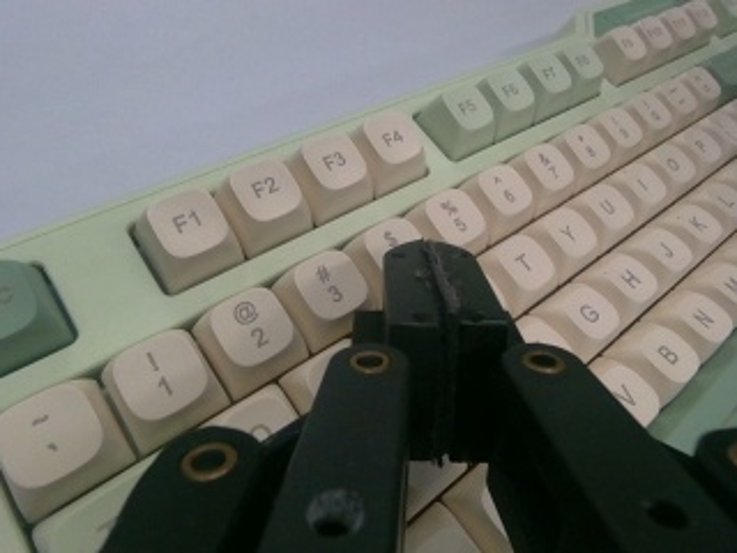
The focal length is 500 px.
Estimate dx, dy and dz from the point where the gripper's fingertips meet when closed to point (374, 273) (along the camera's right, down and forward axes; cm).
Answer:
(-1.0, -0.3, 0.0)

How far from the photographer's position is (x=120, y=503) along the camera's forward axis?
8.0 centimetres

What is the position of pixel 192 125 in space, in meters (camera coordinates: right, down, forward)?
(-0.061, -0.052, 0.173)

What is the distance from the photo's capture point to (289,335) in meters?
0.099

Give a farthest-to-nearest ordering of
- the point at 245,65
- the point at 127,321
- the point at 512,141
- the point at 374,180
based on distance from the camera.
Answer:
the point at 245,65
the point at 512,141
the point at 374,180
the point at 127,321

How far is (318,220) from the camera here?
0.122m

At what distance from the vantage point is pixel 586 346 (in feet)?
0.383

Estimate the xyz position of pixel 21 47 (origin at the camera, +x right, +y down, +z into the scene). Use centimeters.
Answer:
(-12.3, -8.1, 17.7)

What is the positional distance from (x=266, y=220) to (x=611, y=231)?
0.309 feet

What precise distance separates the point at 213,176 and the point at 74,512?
73mm

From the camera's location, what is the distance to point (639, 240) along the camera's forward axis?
139 mm

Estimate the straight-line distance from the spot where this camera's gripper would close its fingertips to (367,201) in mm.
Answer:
29

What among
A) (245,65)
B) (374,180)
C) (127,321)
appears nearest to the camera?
(127,321)

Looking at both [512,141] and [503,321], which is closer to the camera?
[503,321]

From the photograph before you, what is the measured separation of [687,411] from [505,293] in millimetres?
50

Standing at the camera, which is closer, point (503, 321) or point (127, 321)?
point (503, 321)

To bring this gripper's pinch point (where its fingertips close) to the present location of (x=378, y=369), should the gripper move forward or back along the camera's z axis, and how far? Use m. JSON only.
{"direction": "back", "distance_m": 0.041}

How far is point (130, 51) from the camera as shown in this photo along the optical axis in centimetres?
18.6

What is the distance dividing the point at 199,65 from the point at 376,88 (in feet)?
0.225

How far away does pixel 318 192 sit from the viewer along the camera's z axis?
0.388 ft

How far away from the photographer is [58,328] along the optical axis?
0.094 metres

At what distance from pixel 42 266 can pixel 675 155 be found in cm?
18.0

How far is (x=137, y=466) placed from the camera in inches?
3.34

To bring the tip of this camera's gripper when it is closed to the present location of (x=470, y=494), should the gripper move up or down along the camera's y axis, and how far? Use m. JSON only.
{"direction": "down", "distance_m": 0.039}

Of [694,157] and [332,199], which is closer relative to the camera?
[332,199]

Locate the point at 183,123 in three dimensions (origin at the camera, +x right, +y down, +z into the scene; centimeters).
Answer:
(-6.4, -5.3, 17.2)

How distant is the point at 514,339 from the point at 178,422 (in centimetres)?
6.0
